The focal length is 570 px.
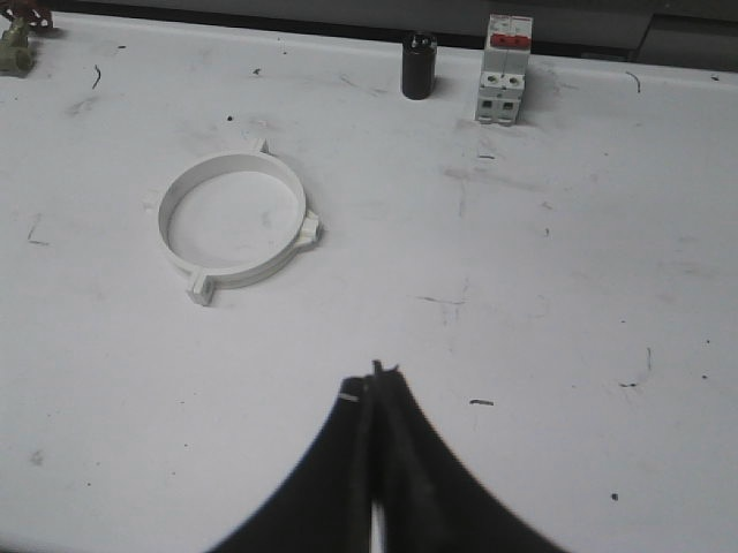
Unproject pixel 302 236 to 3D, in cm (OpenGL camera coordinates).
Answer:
(-4.8, 2.1, -44.0)

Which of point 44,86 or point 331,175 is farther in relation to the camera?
point 44,86

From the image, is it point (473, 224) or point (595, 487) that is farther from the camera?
point (473, 224)

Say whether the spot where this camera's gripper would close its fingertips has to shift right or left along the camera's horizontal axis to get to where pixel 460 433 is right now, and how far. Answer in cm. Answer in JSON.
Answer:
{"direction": "right", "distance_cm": 5.8}

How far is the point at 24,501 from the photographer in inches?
13.98

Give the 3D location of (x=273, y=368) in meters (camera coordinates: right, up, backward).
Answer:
(-0.063, -0.073, -0.394)

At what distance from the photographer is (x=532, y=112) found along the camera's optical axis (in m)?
0.509

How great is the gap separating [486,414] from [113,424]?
0.245m

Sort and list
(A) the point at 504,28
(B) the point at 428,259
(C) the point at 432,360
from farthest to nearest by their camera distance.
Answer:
(A) the point at 504,28 > (B) the point at 428,259 > (C) the point at 432,360

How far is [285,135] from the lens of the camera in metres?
0.508

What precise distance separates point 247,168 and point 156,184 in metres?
0.078

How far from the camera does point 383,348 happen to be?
399mm

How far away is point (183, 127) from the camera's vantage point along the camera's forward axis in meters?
0.517

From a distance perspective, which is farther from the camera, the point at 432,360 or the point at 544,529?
the point at 432,360

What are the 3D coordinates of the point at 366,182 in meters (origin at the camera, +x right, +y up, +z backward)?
(0.001, 0.068, -0.477)

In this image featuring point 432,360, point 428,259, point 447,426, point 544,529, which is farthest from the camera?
point 428,259

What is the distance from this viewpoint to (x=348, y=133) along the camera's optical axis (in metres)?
0.506

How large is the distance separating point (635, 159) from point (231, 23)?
0.413 m

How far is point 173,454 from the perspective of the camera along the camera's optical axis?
1.202ft

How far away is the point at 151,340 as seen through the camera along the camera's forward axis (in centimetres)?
40.9

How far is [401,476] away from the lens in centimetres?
7.7

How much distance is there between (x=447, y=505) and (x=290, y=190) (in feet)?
1.390

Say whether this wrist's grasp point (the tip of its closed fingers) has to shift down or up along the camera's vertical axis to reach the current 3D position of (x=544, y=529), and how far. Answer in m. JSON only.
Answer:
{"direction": "down", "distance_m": 0.124}

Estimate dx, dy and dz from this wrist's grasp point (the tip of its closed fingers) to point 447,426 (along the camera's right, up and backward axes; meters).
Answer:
(0.051, -0.074, -0.252)

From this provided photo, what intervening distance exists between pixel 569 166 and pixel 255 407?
1.035ft

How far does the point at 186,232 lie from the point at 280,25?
257mm

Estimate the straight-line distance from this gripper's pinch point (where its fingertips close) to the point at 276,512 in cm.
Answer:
4.9
